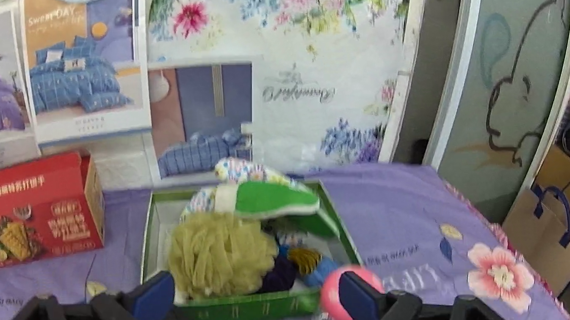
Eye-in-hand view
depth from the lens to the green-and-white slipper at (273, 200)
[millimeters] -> Roughly 391 mm from the viewpoint.
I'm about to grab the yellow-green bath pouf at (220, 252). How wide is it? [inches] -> Looks like 4.9 in.
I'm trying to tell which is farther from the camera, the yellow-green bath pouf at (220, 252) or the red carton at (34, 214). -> The red carton.
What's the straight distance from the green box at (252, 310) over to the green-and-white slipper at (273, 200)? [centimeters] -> I'd say 13.7 cm.
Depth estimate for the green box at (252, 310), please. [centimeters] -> The depth is 35.8 cm.
